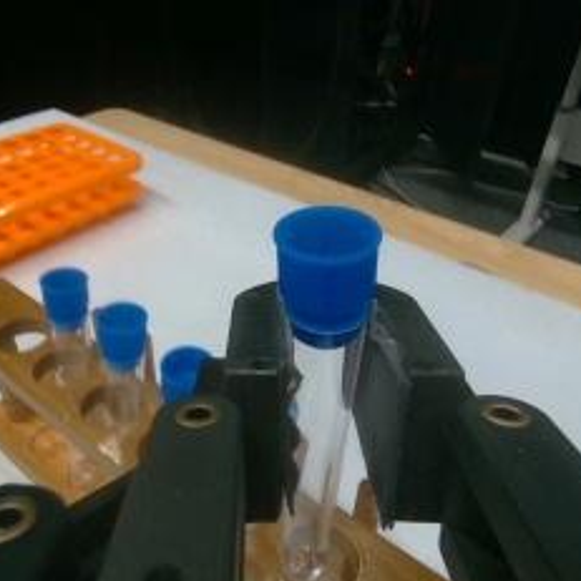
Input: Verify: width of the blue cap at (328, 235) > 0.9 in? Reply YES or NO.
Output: NO.
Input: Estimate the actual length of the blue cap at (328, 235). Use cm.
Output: Approximately 1.9 cm.
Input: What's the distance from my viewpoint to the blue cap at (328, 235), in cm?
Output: Approximately 7.0 cm.
